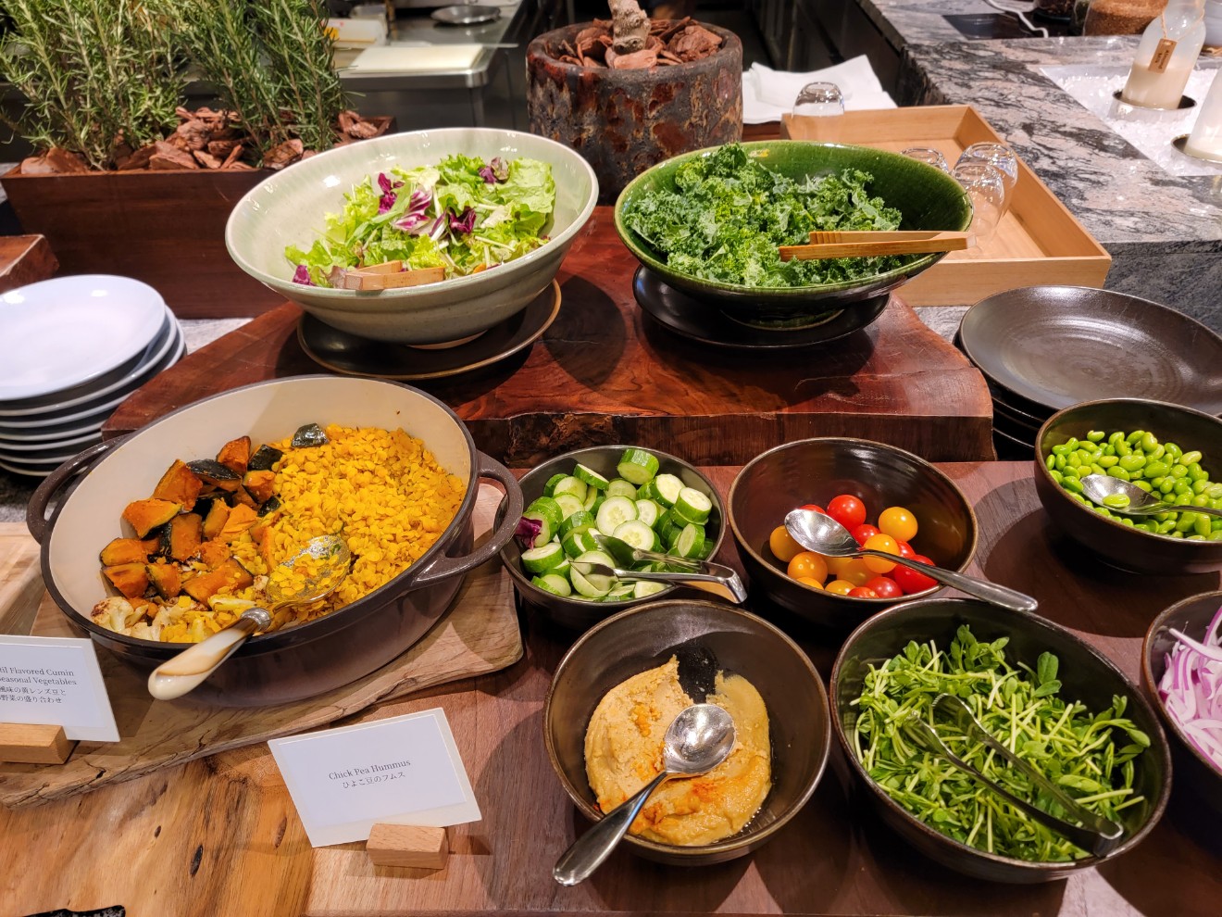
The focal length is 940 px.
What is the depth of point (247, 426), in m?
0.701
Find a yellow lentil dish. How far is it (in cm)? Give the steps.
Pixel: (268, 527)
Opposite edges: (92, 615), (447, 472)
Apparent size = √((447 - 92)² + (615 - 472)²) = 383 px
Real size ≈ 25.9 cm
Distance from the camera = focal length × real size / apparent size = 940 × 25.9 / 383 = 63.6 cm
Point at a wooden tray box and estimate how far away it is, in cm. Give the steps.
Pixel: (1016, 235)
Opposite edges: (786, 115), (1101, 283)
Apparent size = √((1101 - 786)² + (283 - 115)²) = 357 px
Real size ≈ 40.8 cm
Distance from the camera = focal length × real size / apparent size = 940 × 40.8 / 357 = 107.4 cm
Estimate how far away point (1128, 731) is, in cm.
50.9
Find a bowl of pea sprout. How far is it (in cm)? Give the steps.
Pixel: (1018, 715)
Opposite edges: (835, 664), (1162, 810)
Apparent size = √((1162 - 835)² + (810 - 664)²) = 358 px
Real size ≈ 20.3 cm
Distance from the camera = focal length × real size / apparent size = 940 × 20.3 / 358 = 53.3 cm
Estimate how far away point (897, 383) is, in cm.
77.0
